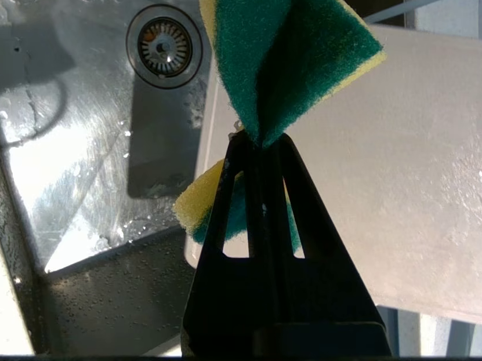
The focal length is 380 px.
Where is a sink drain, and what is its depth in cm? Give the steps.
Location: (163, 41)
Endpoints: (164, 5), (164, 88)
Span in the image = 88 - 5 = 83 px
Physical span ≈ 11.0 cm
Distance = focal length × physical span / span in the image = 380 × 11.0 / 83 = 50.4 cm
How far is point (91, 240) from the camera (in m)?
0.484
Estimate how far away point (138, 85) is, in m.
0.497
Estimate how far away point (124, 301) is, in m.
0.416
